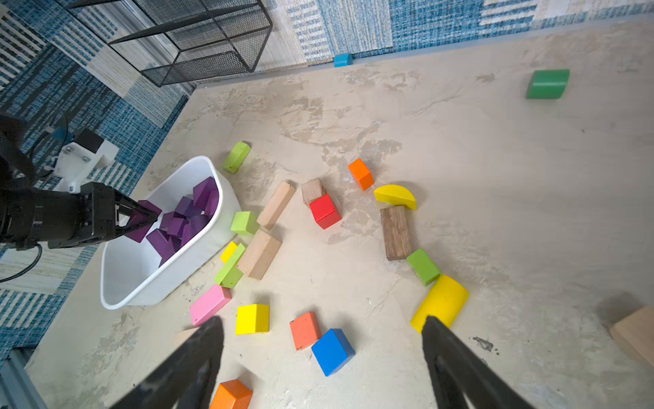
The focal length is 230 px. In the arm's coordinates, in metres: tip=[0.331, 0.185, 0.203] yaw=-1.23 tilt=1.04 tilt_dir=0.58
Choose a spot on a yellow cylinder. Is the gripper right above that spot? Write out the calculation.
Yellow cylinder: at (440, 302)
Going straight down, the gripper lands at: (390, 343)
Offset right in the image ≈ 0.056 m
Offset up in the image ≈ 0.031 m
Image right, in the arm's axes = (cos(yaw), sin(yaw)) = (cos(-1.23), sin(-1.23)) = (0.334, -0.942)
Image up, in the arm's axes = (-sin(yaw), cos(yaw)) = (0.942, 0.334)
Move = offset right · image right + offset up · image up = 0.056 · (0.334, -0.942) + 0.031 · (0.942, 0.334) = (0.048, -0.042) m
Goal = tip + move = (0.331, 0.185) + (0.048, -0.042) = (0.379, 0.143) m
Distance to move = √(0.048² + (-0.042)²) = 0.064 m
Lined up (within 0.02 m)? 0.064 ≥ 0.02, so no
